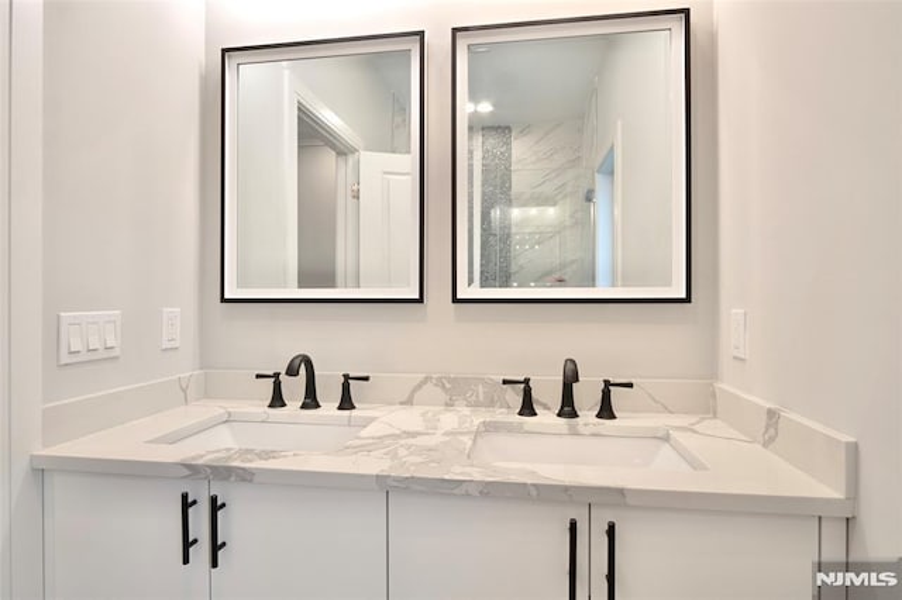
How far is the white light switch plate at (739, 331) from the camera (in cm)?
118.3
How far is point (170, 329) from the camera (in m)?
1.40
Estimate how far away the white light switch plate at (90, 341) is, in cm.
113.4
